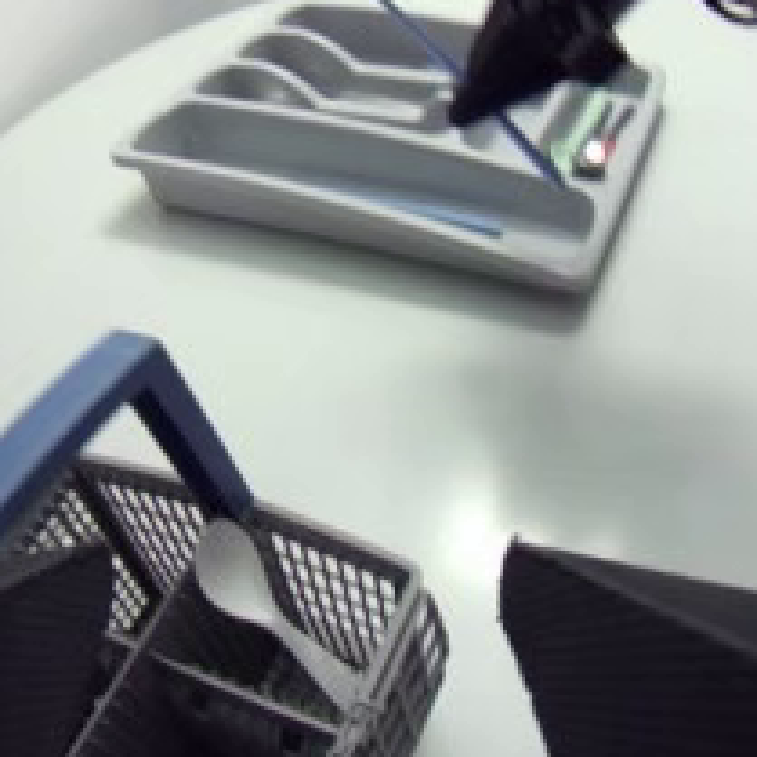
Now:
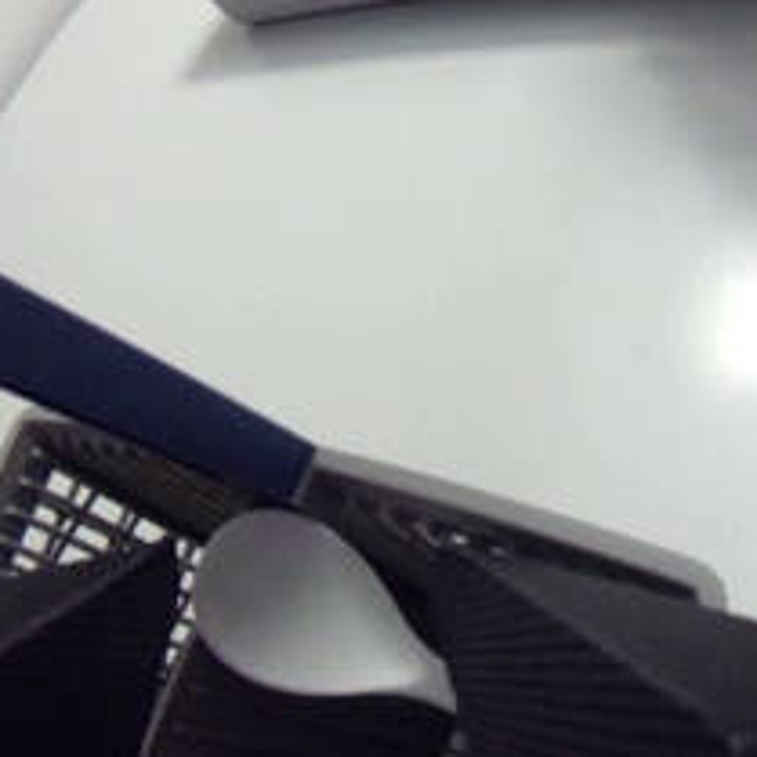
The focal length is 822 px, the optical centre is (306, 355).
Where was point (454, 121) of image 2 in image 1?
[305, 333]
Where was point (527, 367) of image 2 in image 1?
[324, 501]
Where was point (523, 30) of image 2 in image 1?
[365, 282]
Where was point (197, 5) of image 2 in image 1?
[131, 179]
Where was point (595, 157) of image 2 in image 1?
[393, 382]
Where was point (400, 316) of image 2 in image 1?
[246, 454]
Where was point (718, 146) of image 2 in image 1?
[472, 392]
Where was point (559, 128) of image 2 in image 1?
[374, 357]
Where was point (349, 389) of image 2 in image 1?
hidden
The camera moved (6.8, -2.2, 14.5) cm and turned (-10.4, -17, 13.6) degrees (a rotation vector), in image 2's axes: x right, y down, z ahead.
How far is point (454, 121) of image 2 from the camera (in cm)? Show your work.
In image 1: (305, 333)
Lens distortion: too large to triangulate
Depth ~ 32.4 cm
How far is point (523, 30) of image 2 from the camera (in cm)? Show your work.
In image 1: (365, 282)
Lens distortion: too large to triangulate
Depth ~ 33.1 cm
